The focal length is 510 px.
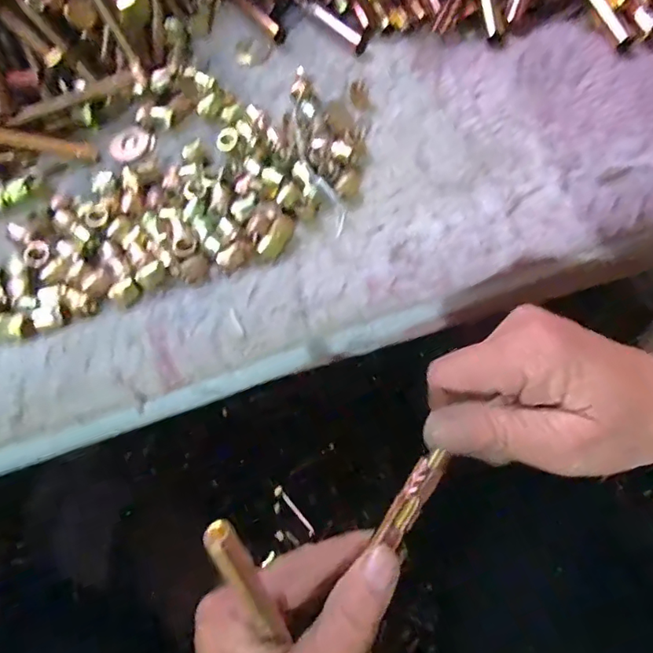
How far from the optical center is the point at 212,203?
28.3cm

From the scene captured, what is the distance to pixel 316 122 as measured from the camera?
0.999 feet

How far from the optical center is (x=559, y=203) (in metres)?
0.272

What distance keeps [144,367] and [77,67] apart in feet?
0.655

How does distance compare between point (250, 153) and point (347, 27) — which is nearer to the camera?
point (250, 153)

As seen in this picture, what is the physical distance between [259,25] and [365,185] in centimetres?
15.1

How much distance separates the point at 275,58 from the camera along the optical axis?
1.122 ft

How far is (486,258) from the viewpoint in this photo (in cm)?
26.2

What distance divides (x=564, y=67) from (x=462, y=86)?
64mm

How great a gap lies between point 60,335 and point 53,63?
167mm

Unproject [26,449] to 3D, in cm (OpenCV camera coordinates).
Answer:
(-14.4, 5.9, 25.0)

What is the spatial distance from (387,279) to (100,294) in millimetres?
147

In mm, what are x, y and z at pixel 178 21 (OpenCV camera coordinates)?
(-100, -207, 347)

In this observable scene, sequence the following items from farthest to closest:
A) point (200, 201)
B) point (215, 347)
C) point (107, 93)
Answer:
point (107, 93) > point (200, 201) > point (215, 347)

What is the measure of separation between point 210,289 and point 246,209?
0.051 meters

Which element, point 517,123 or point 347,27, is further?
point 347,27

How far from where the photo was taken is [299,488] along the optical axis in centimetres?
63.4

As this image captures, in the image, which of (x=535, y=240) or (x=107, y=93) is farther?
(x=107, y=93)

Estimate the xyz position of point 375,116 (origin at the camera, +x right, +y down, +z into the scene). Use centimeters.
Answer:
(3.0, -13.0, 31.4)

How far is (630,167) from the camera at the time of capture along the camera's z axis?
0.276 meters

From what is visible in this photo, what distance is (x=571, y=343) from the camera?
0.200 meters

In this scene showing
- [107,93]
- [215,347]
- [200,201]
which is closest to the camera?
[215,347]

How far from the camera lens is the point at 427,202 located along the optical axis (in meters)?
0.284
